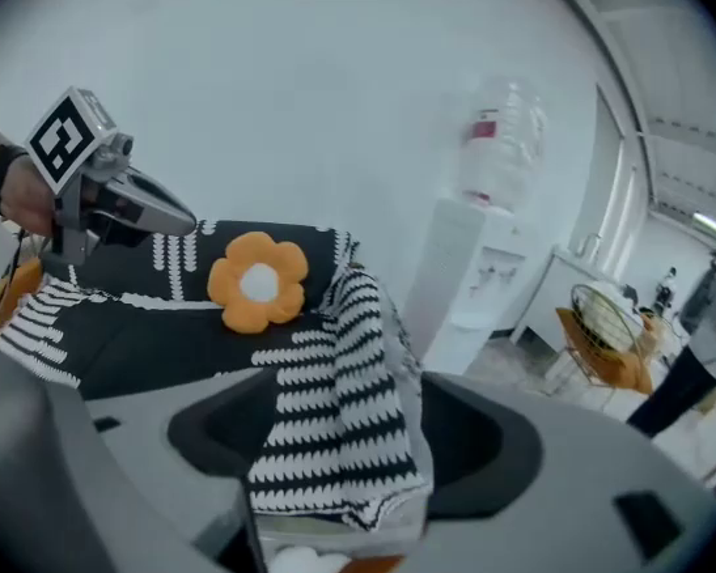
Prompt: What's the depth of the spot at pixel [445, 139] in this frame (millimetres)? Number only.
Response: 634

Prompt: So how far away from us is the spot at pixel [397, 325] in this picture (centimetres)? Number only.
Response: 45.3

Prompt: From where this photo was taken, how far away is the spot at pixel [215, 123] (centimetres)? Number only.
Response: 43.6

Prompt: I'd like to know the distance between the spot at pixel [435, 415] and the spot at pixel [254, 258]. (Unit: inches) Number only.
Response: 23.9

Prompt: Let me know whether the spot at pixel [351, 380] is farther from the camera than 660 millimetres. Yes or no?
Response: No

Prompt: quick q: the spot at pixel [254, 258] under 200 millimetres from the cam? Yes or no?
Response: No

